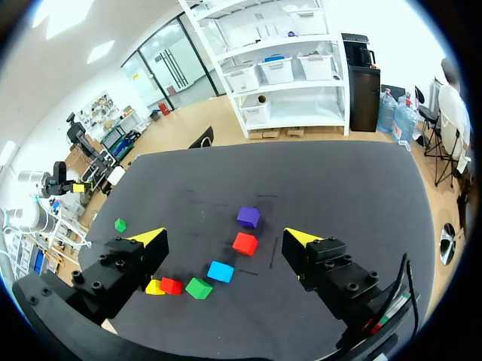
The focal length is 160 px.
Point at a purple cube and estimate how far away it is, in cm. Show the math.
Position in the image: (248, 217)
Edges: (238, 213), (258, 220)
Apparent span = √((258 - 238)² + (220 - 213)²) = 21 px
Physical span ≈ 3.9 cm
Depth = focal length × physical span / apparent span = 160 × 3.9 / 21 = 29.7 cm
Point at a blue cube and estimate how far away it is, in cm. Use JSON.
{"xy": [221, 272], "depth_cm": 22.2}
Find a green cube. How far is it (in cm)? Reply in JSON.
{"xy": [198, 289], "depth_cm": 21.1}
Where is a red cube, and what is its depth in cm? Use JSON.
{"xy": [245, 244], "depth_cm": 24.3}
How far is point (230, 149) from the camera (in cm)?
48.7
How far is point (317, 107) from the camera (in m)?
1.499
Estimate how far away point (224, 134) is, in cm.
212.7
